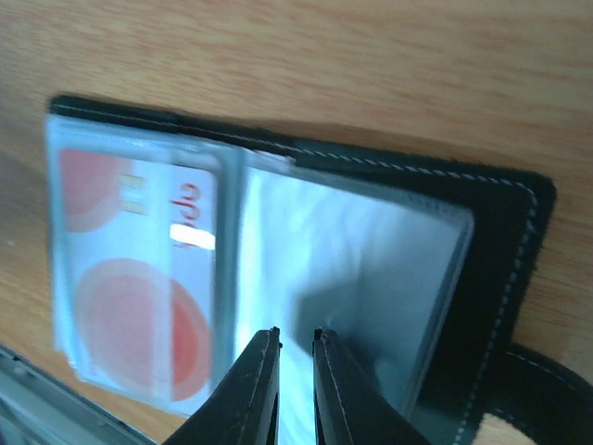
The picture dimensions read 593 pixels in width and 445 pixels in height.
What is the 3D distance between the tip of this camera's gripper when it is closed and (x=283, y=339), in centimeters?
1.1

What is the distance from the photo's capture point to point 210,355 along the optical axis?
114 mm

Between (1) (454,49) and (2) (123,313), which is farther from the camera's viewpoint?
(2) (123,313)

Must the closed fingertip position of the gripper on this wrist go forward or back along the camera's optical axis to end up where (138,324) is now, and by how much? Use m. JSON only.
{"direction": "forward", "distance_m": 0.024}

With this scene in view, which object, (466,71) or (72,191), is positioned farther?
(72,191)

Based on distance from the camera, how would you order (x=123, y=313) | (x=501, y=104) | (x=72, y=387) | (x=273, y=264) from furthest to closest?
(x=72, y=387) → (x=123, y=313) → (x=273, y=264) → (x=501, y=104)

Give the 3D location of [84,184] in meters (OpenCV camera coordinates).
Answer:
(-0.066, -0.011, 0.114)

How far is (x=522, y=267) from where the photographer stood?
0.265 feet

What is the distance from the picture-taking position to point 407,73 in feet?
0.27

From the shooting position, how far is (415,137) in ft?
0.28

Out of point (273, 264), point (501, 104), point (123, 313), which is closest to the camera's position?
point (501, 104)

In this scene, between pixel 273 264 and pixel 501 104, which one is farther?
pixel 273 264

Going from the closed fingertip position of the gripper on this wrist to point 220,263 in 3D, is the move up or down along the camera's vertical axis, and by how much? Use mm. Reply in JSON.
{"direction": "up", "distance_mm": 21}

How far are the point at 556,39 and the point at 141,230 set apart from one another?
11.2 centimetres

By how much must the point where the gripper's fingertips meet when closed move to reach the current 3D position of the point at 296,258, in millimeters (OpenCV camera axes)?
(0, -24, 2)

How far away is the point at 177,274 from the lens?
0.11m

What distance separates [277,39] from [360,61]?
0.02 m

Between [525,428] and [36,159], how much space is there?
0.18 m

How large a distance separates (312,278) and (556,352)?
2.36 inches

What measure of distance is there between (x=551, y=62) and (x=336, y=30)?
1.81 inches

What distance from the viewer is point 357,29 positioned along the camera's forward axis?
0.277 ft

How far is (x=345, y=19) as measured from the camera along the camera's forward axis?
0.09 m

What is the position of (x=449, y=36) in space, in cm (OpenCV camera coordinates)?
(3.4, -3.9, 7.8)

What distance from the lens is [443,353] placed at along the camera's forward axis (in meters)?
0.09

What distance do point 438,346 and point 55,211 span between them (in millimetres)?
127

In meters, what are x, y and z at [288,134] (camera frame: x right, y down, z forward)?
(-0.001, -0.023, 0.098)

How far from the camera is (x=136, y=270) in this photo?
0.374 ft
